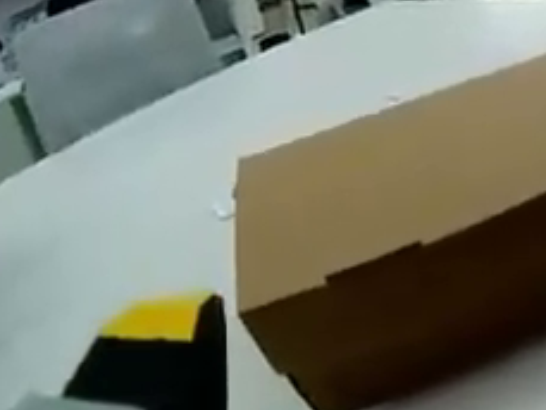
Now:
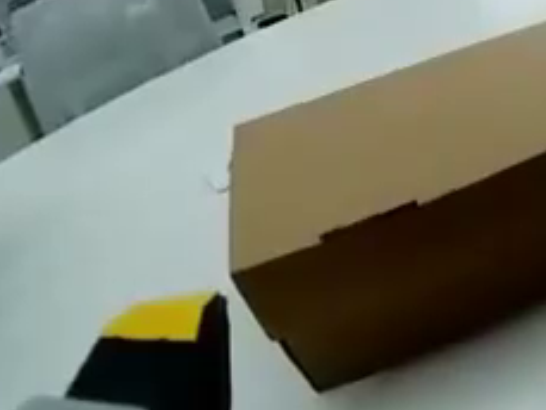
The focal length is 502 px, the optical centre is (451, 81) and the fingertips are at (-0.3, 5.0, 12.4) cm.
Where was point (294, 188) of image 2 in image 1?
[301, 226]
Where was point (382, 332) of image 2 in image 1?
[388, 365]
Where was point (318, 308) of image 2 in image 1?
[324, 344]
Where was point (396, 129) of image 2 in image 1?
[399, 173]
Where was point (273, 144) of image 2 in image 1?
[278, 178]
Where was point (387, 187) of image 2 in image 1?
[392, 227]
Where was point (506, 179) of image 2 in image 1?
[508, 224]
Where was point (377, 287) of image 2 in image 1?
[382, 324]
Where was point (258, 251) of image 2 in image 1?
[264, 291]
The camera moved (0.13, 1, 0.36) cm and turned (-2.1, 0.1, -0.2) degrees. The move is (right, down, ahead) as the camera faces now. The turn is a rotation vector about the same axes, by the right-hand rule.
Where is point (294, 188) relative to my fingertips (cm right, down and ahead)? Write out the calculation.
Match in image 1: (301, 226)
Lens distortion: too large to triangulate
Depth by eye ≈ 21.7 cm
Right of the camera ≈ -7.1 cm
Down from the camera ≈ 4.9 cm
From the fingertips = (right, down, depth) - fingertips = (-7.1, 4.9, 21.7) - (-0.3, 5.0, 12.4) = (-6.8, -0.1, 9.3) cm
Would the fingertips close on that exact spot? no
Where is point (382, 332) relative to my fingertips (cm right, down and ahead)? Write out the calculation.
Match in image 1: (388, 365)
Lens distortion: too large to triangulate
Depth by eye ≈ 20.6 cm
Right of the camera ≈ -3.1 cm
Down from the camera ≈ 11.4 cm
From the fingertips = (right, down, depth) - fingertips = (-3.1, 11.4, 20.6) - (-0.3, 5.0, 12.4) = (-2.8, 6.4, 8.2) cm
Would the fingertips close on that exact spot? no
